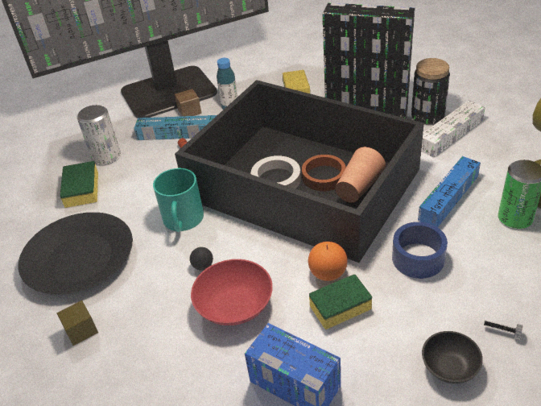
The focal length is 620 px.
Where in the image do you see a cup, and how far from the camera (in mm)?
(360, 174), 1212 mm

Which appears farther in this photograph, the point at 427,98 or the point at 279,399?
the point at 427,98

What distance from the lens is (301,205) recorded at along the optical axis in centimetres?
111.5

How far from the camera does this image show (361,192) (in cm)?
120.9

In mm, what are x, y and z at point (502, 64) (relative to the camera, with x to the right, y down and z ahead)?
(608, -364, 1593)

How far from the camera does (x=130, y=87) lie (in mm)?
1637

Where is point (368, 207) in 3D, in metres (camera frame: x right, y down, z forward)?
(0.171, 0.008, 1.076)

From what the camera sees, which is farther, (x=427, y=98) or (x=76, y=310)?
(x=427, y=98)

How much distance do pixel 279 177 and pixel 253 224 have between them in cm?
14.5

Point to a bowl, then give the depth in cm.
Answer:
(452,357), 96.0 cm

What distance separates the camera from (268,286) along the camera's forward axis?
1.065m

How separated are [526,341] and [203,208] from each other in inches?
26.04

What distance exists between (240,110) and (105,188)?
13.26 inches

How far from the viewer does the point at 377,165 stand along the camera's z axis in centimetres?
123.8

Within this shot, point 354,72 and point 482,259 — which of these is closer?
point 482,259

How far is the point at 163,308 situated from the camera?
109.3 cm

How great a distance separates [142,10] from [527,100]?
93.9 cm

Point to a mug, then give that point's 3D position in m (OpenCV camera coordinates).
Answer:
(180, 205), at (-0.171, 0.005, 1.189)

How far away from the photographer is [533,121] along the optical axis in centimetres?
113.7

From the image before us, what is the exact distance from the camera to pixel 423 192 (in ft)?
4.116
